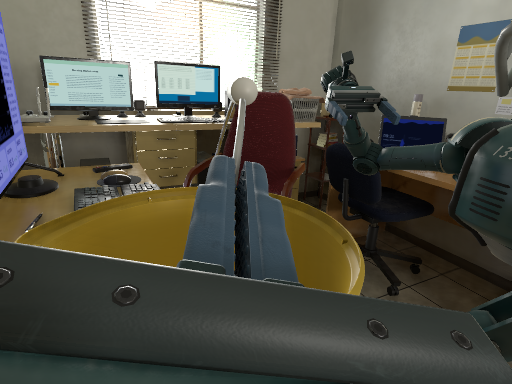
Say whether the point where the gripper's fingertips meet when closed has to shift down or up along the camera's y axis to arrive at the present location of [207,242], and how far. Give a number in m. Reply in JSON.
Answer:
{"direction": "down", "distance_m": 0.022}

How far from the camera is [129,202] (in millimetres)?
369

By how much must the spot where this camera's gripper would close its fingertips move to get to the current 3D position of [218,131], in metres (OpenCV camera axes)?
(-0.326, -0.535, 2.656)

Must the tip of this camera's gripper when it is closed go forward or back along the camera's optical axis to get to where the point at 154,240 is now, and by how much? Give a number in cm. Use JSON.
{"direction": "forward", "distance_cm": 23.9}

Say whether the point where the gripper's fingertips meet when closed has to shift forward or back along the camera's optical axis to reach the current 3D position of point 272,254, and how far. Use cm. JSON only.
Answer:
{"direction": "back", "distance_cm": 5.7}

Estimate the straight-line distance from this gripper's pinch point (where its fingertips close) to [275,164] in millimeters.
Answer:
1709

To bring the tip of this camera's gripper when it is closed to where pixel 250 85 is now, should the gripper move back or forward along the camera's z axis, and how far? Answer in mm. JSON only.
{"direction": "forward", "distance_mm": 49}

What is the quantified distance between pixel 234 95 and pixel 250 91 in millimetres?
11

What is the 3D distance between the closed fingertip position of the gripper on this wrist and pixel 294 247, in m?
0.238

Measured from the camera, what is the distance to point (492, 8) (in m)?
1.874

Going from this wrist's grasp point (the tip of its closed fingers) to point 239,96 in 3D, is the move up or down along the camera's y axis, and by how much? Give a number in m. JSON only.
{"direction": "up", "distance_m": 0.054}

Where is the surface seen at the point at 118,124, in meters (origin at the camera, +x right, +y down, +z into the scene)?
(-0.815, -0.400, 1.857)

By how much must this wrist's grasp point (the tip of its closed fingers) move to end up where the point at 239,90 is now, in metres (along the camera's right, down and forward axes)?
(0.000, -0.058, 0.048)

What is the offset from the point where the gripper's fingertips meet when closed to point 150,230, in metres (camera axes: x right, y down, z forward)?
(-0.120, 0.055, 0.233)

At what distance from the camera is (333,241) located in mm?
312

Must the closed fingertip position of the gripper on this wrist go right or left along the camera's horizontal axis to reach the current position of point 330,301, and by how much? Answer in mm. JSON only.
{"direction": "right", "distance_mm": 26}

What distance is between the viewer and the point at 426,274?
6.901 ft

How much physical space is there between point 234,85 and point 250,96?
0.041 ft

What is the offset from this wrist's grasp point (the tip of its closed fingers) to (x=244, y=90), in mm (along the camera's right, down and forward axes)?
(3, -58, 49)
